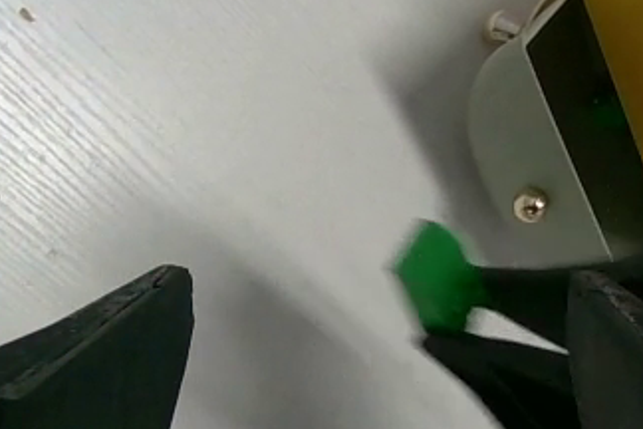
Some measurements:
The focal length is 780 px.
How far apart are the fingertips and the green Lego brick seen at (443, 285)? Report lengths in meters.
0.187 metres.
